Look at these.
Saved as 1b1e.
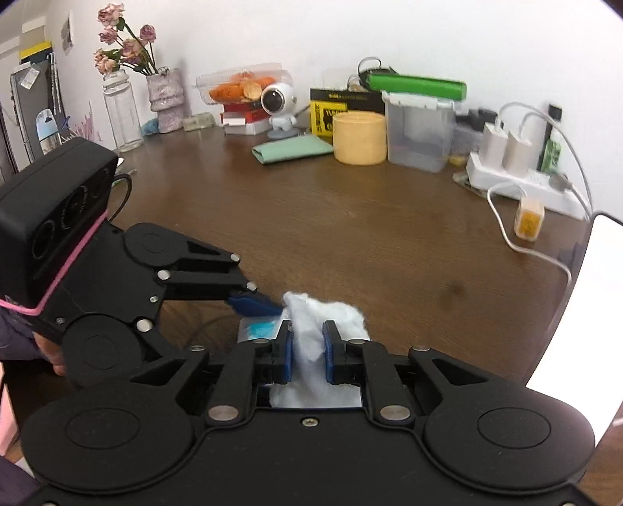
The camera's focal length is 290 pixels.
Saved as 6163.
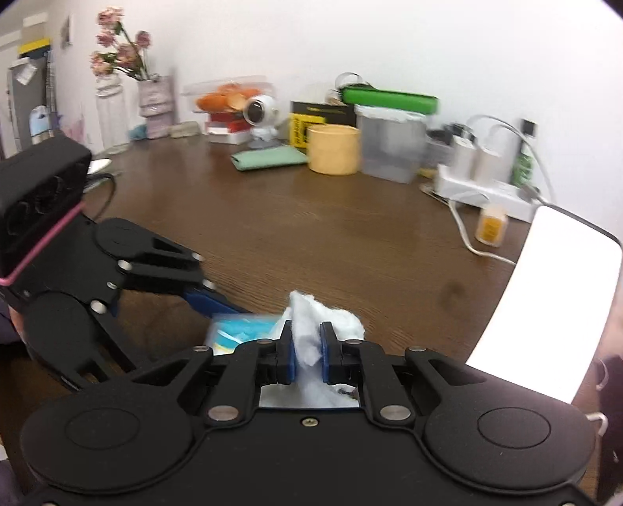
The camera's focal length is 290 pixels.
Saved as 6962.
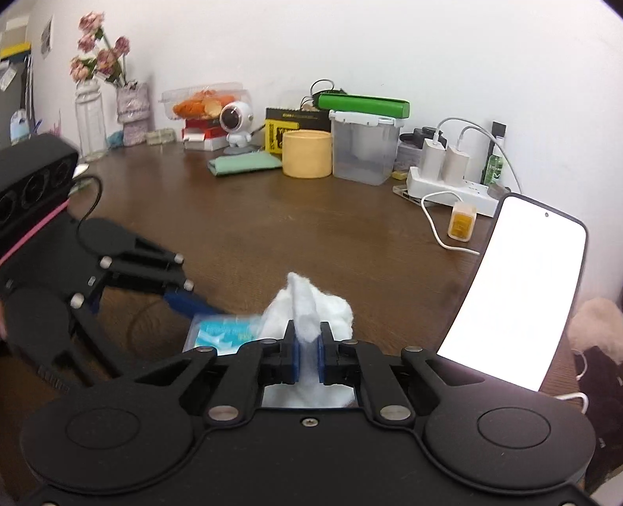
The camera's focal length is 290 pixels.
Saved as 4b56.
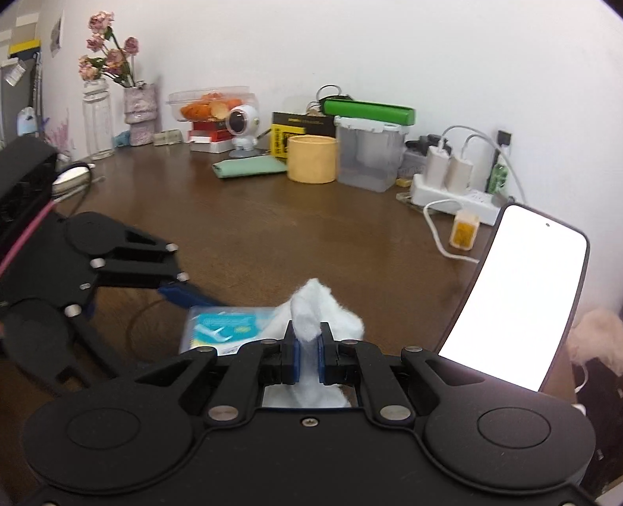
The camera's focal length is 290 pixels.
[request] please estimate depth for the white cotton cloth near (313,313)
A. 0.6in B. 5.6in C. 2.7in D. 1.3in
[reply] B.
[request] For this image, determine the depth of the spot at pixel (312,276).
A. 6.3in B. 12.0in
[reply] B.
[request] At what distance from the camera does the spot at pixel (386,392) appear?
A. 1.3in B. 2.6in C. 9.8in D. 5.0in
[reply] B.
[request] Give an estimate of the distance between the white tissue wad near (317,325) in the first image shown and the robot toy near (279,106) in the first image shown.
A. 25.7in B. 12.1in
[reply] A.
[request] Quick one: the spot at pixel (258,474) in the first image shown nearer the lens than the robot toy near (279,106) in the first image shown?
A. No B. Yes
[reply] B.
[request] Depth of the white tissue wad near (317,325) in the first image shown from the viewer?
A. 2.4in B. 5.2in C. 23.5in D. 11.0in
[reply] B.
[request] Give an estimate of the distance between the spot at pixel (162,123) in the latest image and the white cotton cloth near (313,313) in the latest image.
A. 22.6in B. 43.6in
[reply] B.
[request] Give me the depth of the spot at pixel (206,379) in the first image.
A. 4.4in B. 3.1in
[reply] B.
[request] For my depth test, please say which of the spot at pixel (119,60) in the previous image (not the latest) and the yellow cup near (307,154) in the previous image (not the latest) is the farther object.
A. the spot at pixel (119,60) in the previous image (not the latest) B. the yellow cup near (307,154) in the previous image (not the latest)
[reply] A.
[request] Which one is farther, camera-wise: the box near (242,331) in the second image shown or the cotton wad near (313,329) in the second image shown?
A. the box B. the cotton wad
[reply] A.
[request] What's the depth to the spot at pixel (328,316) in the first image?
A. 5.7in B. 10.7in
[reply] A.
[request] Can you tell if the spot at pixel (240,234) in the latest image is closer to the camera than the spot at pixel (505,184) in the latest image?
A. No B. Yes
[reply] B.
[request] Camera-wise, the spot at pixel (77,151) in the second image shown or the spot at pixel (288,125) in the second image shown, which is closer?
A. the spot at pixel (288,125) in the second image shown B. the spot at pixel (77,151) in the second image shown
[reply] B.
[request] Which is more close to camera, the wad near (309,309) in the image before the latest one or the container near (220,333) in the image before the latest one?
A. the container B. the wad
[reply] B.
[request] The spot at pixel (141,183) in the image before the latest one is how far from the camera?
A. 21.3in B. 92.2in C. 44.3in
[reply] A.
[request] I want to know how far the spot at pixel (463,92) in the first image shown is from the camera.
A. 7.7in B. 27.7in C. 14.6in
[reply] C.
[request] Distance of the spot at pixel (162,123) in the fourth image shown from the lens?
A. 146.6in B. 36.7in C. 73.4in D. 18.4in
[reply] B.
